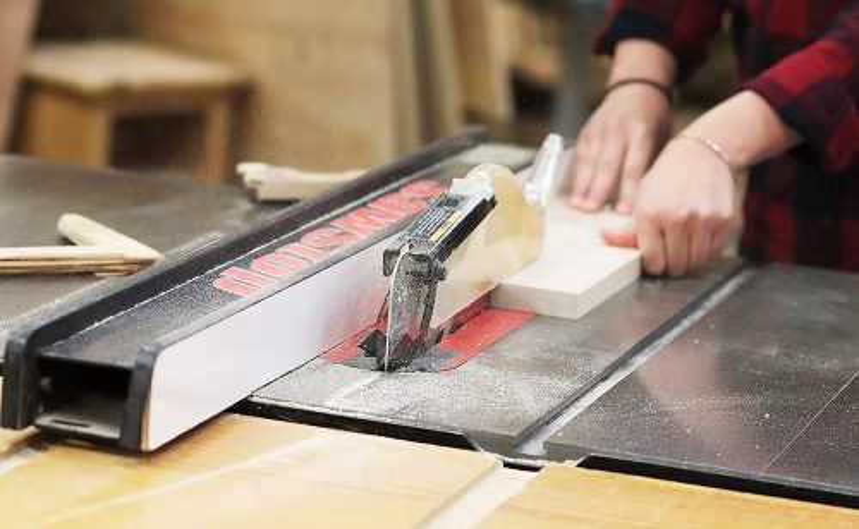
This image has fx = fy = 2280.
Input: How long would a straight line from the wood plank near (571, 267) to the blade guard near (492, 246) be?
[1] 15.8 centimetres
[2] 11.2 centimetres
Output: 2
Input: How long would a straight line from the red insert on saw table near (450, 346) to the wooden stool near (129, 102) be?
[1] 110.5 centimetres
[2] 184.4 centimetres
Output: 2
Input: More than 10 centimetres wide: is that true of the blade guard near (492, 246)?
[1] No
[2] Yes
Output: 1
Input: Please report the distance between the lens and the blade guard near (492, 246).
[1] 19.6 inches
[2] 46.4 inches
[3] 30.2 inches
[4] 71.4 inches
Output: 4
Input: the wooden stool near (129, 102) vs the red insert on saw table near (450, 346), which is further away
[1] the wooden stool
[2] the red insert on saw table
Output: 1
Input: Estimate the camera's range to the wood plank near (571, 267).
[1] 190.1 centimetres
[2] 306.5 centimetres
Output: 1
